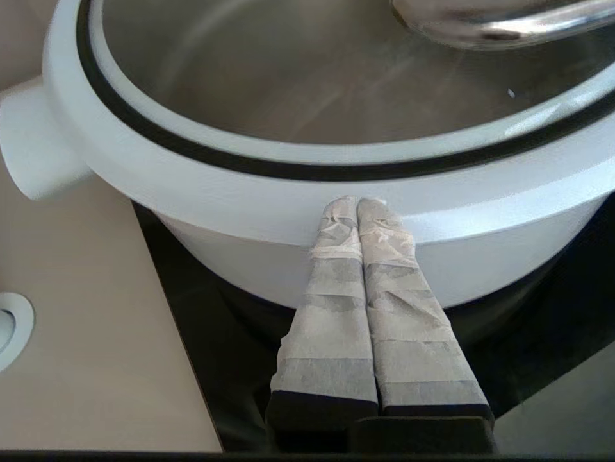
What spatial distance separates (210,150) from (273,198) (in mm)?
31

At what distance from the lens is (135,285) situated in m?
0.27

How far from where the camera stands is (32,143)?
0.687ft

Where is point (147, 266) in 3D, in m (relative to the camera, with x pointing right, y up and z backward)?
(-0.105, -0.024, -0.278)

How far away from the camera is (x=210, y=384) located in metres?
0.23

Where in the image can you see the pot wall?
[244,263]

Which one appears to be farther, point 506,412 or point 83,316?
point 83,316

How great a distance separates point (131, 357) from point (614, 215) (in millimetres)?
296

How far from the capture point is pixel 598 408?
0.19 metres

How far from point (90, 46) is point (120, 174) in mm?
82

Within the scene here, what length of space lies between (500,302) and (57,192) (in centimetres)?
24.4

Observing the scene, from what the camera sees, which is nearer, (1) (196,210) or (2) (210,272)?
(1) (196,210)

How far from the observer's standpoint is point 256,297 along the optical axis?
0.815 feet

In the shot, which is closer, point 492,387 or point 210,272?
point 492,387

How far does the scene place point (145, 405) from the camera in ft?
0.76

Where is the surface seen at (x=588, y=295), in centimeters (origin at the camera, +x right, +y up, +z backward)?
(15.2, -3.5, -21.9)

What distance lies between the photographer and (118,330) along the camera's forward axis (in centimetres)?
25.7

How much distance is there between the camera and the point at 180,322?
250mm
